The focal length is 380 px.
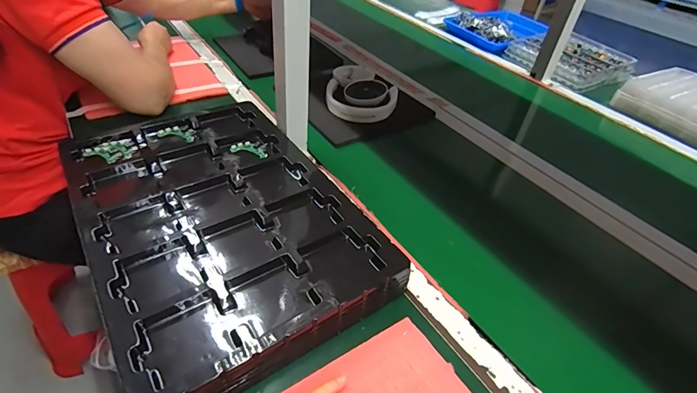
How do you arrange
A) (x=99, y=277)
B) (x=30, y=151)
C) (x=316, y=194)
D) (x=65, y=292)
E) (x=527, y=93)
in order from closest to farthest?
(x=99, y=277) < (x=316, y=194) < (x=30, y=151) < (x=527, y=93) < (x=65, y=292)

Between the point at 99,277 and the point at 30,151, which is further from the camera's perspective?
the point at 30,151

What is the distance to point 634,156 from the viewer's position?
0.931 meters

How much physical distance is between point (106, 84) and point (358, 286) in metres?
0.560

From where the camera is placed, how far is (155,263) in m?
0.448

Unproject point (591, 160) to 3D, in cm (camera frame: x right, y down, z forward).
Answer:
(64.3, -9.4, 101.7)

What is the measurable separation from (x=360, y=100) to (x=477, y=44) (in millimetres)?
609

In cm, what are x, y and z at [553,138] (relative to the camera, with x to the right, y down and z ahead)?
(56.9, -16.0, 106.4)

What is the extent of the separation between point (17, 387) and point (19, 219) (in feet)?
2.472

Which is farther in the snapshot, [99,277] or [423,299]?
[423,299]

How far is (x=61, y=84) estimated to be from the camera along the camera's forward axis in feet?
2.142

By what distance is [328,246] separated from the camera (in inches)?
19.08

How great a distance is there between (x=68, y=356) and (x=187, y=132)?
2.773ft

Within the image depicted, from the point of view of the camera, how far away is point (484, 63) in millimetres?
1141

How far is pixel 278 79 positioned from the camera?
2.007 ft

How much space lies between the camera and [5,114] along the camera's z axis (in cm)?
65.8

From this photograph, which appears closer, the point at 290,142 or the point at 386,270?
the point at 386,270

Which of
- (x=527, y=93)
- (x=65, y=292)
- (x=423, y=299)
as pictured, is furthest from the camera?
(x=65, y=292)

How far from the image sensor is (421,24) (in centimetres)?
131.3

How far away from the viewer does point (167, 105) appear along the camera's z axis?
0.734 meters

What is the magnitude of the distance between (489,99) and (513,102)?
0.372 feet

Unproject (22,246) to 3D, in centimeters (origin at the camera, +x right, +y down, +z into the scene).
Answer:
(-66.8, 10.3, 78.7)

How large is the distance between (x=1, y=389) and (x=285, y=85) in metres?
1.331
